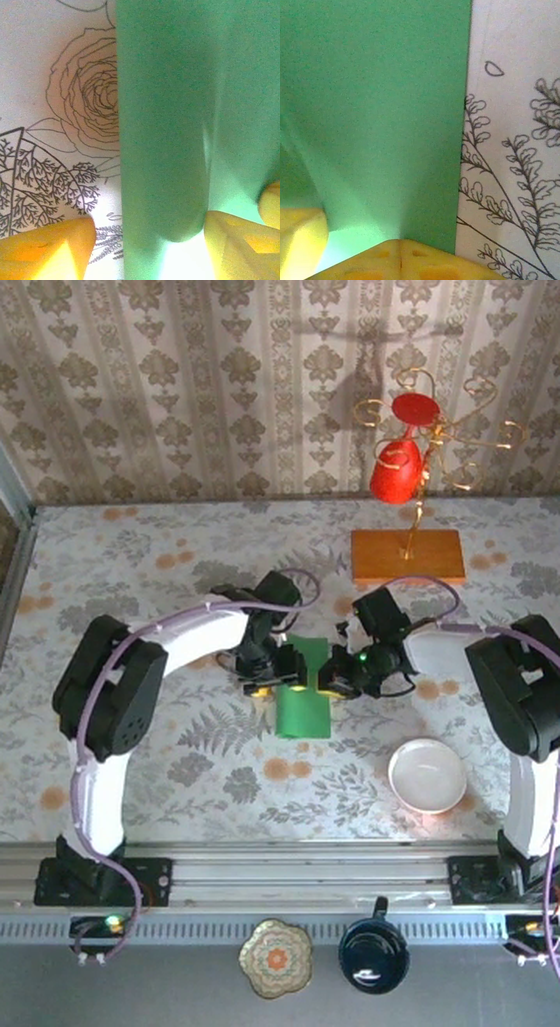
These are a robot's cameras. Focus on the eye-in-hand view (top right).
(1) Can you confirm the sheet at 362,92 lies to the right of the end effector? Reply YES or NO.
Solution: NO
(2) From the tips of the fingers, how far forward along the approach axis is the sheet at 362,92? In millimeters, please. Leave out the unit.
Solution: 10
